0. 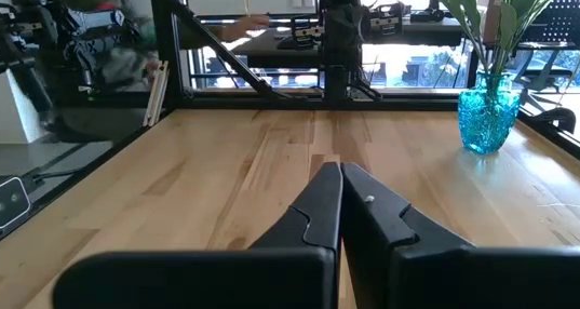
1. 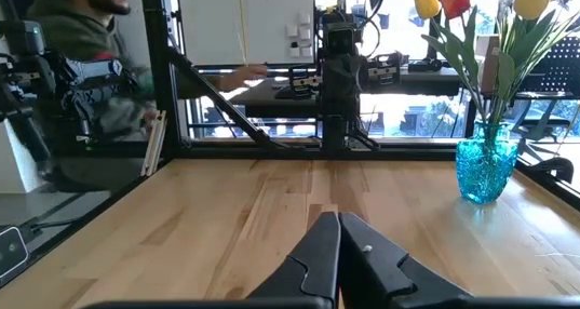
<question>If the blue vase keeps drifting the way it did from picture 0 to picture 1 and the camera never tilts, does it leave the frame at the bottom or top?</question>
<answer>bottom</answer>
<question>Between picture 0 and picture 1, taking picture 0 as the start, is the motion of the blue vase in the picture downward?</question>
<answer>yes</answer>
